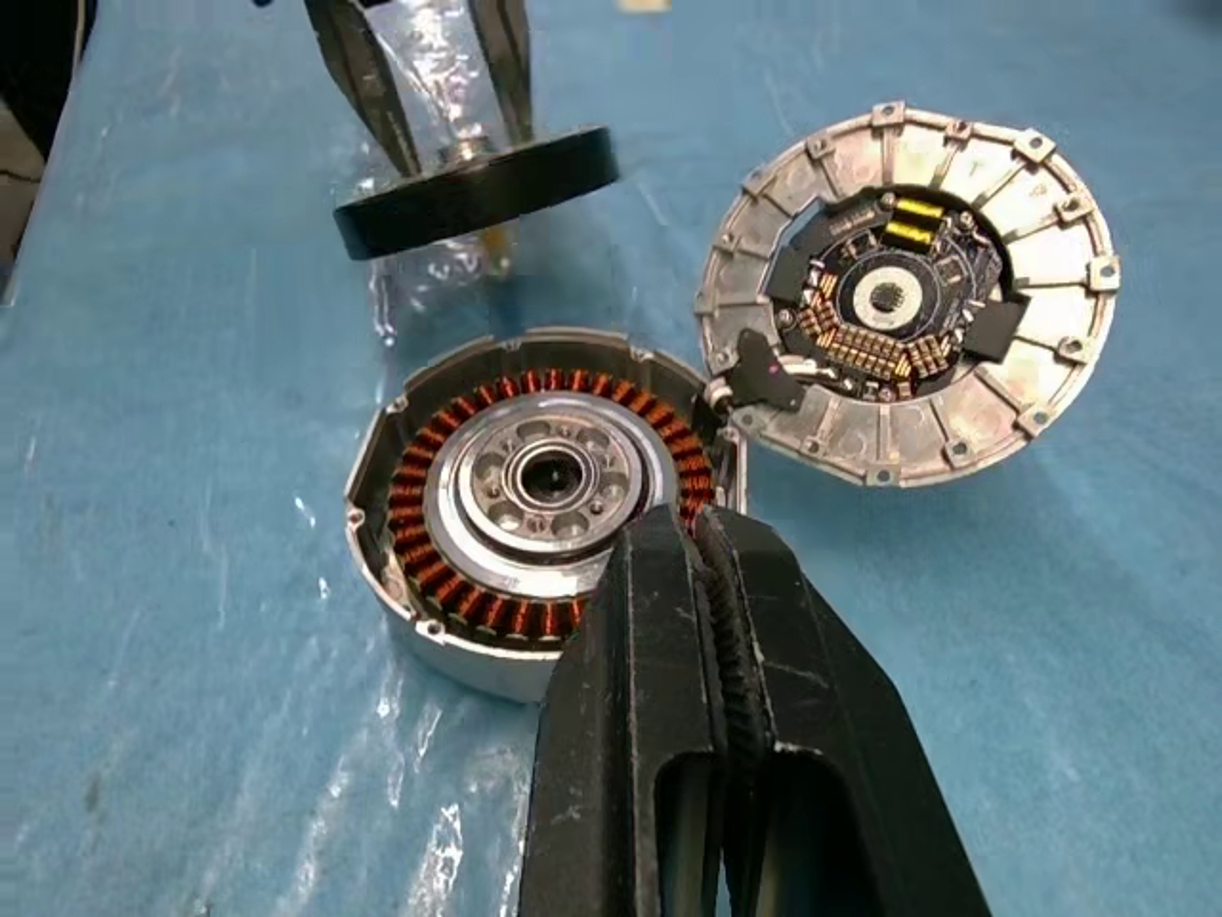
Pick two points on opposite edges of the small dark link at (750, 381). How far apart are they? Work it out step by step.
Actual span ≈ 1.4 cm
Edge pixels: (731, 395), (780, 361)
Apparent span = √((780 − 731)² + (395 − 361)²) = 60 px
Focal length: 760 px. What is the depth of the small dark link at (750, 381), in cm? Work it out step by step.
Distance = focal length × actual span ÷ apparent span = 760 × 1.4 ÷ 60 = 17.7 cm
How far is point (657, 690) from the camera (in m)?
0.063
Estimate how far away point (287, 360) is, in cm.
24.3
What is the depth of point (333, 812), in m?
0.162
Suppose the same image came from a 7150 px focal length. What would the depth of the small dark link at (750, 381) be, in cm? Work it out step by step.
Distance = focal length × actual span ÷ apparent span = 7150 × 1.4 ÷ 60 = 166.8 cm
